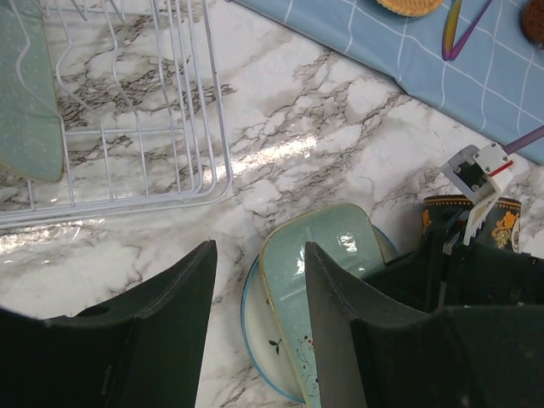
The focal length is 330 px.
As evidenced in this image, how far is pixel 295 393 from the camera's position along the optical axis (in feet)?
1.138

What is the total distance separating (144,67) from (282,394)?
0.362 meters

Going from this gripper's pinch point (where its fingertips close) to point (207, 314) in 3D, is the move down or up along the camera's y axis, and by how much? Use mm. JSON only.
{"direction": "down", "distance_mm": 23}

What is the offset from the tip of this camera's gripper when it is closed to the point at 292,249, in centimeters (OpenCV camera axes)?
(2.5, 2.2, 18.3)

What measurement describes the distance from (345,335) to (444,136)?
0.475 meters

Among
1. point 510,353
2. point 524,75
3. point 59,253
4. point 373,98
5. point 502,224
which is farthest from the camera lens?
point 524,75

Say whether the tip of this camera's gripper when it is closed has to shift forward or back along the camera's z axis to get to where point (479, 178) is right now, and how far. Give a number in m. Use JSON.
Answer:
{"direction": "forward", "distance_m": 0.106}

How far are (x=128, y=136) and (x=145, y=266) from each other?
128 millimetres

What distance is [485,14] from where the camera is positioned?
0.507m

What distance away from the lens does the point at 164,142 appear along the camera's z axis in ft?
1.095

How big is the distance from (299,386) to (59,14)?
435 millimetres

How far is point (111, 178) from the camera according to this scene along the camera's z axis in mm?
315

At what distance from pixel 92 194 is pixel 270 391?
275 millimetres

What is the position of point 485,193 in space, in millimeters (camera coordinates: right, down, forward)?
(166, -12, 258)

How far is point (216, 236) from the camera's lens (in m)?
0.348

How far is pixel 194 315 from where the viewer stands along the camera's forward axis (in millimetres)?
108

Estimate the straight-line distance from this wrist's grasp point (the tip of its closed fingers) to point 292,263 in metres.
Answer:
0.188

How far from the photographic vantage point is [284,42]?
1.266ft

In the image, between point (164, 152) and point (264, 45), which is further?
point (264, 45)

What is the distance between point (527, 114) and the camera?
531 millimetres

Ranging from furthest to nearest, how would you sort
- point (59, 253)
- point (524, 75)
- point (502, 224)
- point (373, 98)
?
point (524, 75), point (373, 98), point (502, 224), point (59, 253)

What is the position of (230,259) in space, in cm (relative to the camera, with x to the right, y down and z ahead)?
(-4.6, 5.4, 35.2)

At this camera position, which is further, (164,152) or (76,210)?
(164,152)

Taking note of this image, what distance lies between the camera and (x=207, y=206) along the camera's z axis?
34.7cm

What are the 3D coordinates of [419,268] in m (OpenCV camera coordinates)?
(0.134, 0.055, 0.306)

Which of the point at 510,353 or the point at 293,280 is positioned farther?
the point at 293,280

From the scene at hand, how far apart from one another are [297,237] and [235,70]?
19.4cm
